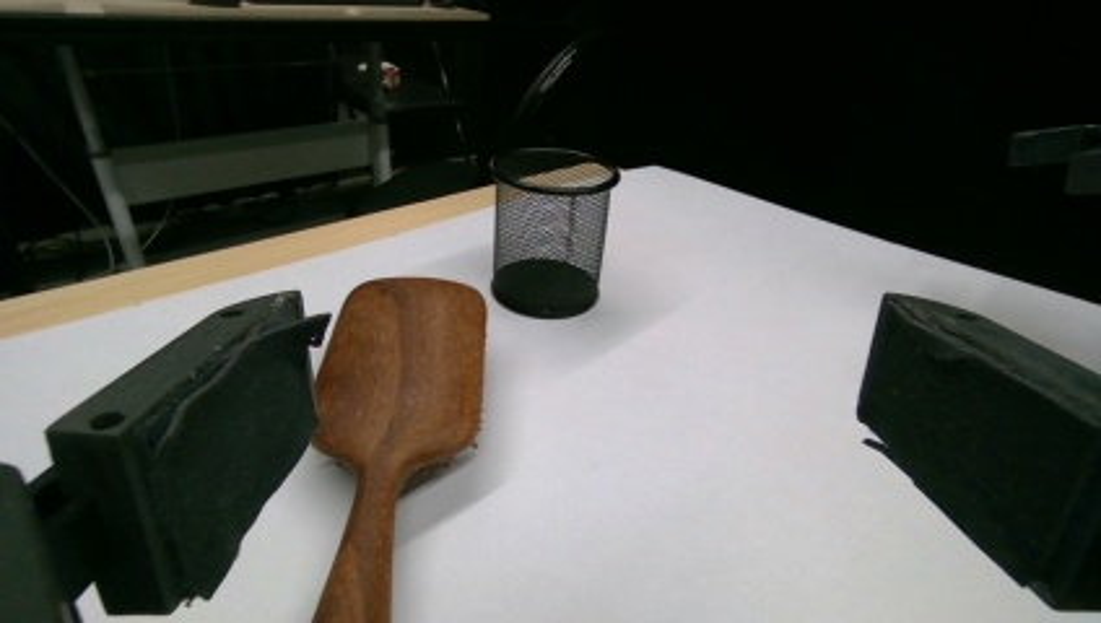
1. Using depth, how far is the brush handle at (354, 577) from the cup at (551, 276)?
0.236 m
2. How wide does the cup measure?
0.074 m
3. ok so the cup and the brush handle at (354, 577), which one is further away from the camera in this shot
the cup
4. What is the real-world size of the cup at its longest?
0.127 m
